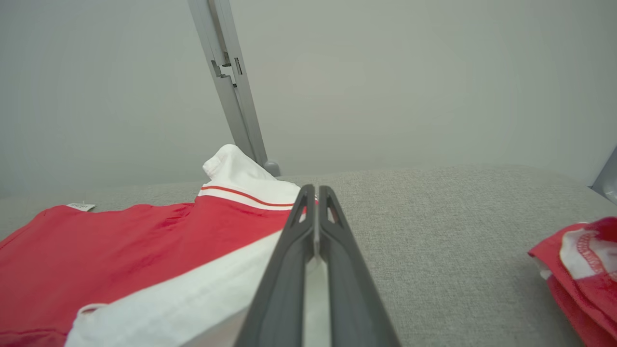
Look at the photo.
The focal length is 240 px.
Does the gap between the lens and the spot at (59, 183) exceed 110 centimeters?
No.
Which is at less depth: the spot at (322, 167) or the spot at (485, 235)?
spot at (485, 235)
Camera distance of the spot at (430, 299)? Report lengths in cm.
16.9
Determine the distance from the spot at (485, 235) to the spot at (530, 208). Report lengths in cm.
7.5
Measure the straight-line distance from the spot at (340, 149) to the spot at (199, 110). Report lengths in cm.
36.1
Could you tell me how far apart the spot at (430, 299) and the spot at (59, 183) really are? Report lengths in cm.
106.0
